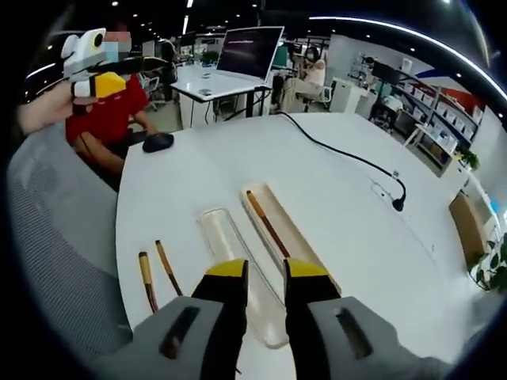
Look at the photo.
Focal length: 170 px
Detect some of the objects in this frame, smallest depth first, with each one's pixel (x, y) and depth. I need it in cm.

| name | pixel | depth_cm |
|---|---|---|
| beige rectangular tray | [265, 311] | 17.6 |
| brown wooden brush | [143, 260] | 19.3 |
| brown wooden brush | [167, 267] | 19.8 |
| beige rectangular tray | [297, 245] | 24.3 |
| brown wooden brush | [252, 199] | 30.3 |
| black power cable | [398, 204] | 32.0 |
| black computer mouse | [158, 142] | 38.9 |
| white desk | [273, 137] | 49.0 |
| white desk | [197, 86] | 50.5 |
| computer monitor | [250, 51] | 51.2 |
| green potted plant | [207, 58] | 220.7 |

